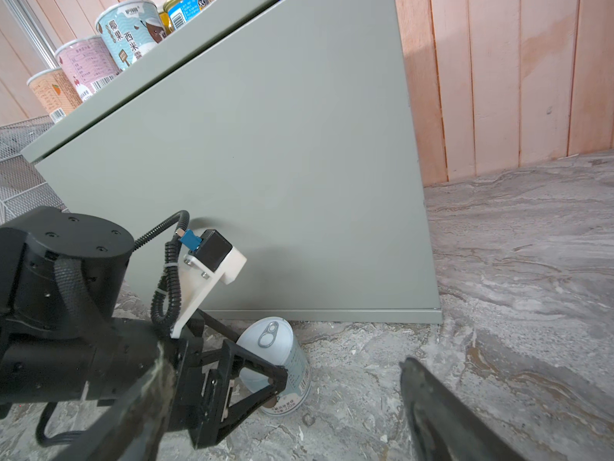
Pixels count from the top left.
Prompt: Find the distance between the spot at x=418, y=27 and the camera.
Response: 476 mm

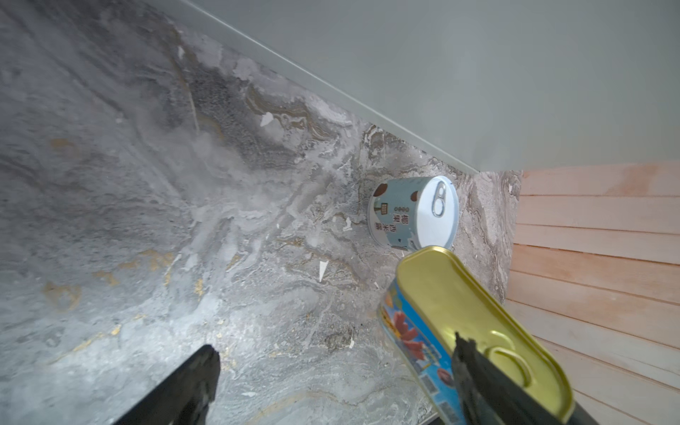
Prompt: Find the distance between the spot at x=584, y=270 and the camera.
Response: 526 mm

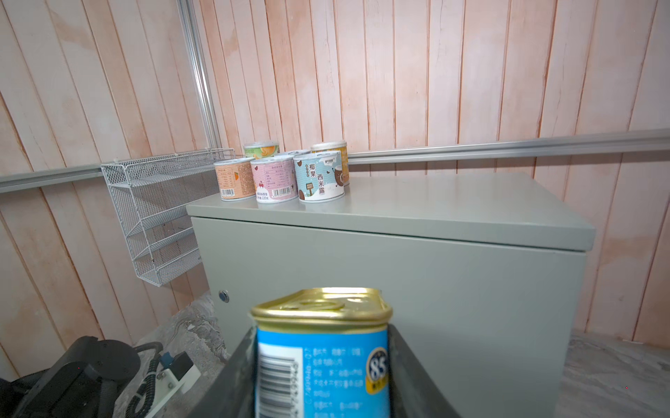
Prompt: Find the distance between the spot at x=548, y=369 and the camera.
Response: 227 mm

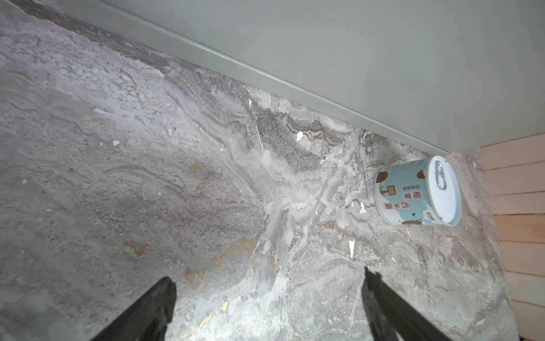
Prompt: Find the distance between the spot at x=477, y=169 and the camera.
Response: 485 mm

